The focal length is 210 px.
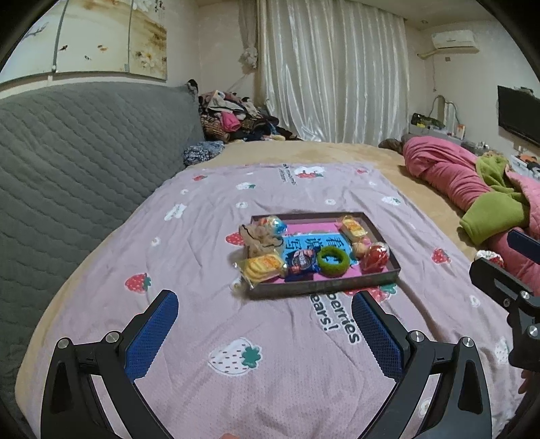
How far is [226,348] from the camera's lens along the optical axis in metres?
0.27

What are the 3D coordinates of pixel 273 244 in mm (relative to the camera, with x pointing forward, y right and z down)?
(427, 14, 27)

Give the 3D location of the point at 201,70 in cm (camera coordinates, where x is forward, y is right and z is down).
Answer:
(199.3, -83.6, -208.0)

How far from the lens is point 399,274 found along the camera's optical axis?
0.35 m

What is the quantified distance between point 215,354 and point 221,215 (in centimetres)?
39.3

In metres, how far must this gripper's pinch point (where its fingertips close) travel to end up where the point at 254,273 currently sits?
0.22

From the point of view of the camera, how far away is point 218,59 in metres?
1.94

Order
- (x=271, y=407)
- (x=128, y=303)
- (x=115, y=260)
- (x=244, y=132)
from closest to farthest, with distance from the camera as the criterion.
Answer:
(x=271, y=407) → (x=128, y=303) → (x=115, y=260) → (x=244, y=132)

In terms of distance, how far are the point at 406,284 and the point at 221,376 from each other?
360mm

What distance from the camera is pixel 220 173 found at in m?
0.88

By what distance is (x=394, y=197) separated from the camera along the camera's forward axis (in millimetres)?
649

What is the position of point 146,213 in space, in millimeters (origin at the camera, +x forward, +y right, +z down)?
(602, -394, -60)

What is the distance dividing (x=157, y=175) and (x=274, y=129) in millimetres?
1470

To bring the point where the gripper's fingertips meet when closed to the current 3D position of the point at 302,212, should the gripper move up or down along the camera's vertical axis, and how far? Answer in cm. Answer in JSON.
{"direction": "up", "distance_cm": 8.6}

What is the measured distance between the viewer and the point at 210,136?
5.321 feet

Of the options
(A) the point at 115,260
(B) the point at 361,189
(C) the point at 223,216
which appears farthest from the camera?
(B) the point at 361,189

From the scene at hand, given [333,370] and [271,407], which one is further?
[333,370]

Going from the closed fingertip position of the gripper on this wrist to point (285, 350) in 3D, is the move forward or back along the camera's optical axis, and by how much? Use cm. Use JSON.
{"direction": "forward", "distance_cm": 13.3}

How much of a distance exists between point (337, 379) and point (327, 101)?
2735 millimetres

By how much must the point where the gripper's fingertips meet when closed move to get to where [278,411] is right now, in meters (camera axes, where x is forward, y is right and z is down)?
(0.052, 0.014, 0.182)

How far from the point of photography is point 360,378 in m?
0.21

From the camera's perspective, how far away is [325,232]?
50.5 cm

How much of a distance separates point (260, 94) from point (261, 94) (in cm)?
2.8

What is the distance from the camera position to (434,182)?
0.72 m

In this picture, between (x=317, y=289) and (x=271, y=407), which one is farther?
(x=317, y=289)

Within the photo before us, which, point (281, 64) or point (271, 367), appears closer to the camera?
point (271, 367)

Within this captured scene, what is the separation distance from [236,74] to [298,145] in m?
1.62
